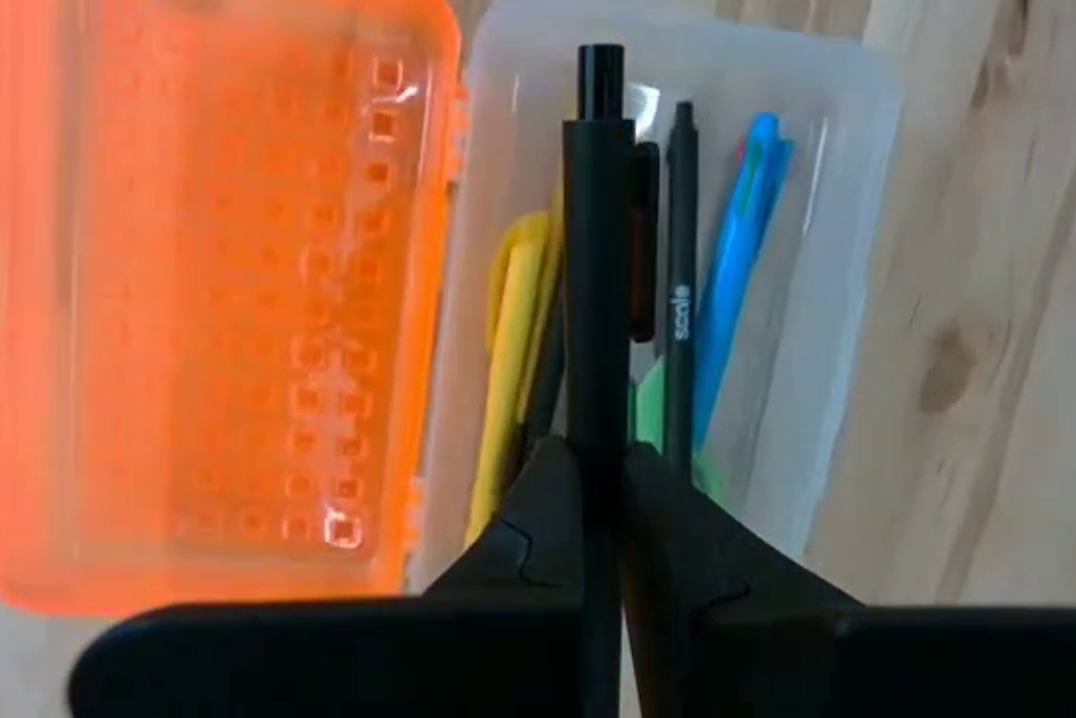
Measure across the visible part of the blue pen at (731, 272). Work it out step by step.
True size ≈ 10.0 cm
Endpoints: (693, 398), (777, 120)
Apparent size = √((777 − 693)² + (398 − 120)²) = 290 px
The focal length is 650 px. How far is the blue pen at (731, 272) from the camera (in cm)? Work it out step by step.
Depth = focal length × true size / apparent size = 650 × 10.0 / 290 = 22.4 cm
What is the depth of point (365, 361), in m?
0.241
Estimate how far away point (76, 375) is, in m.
0.223
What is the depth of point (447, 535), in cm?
23.2
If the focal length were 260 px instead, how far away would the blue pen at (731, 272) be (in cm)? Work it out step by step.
Depth = focal length × true size / apparent size = 260 × 10.0 / 290 = 9.0 cm
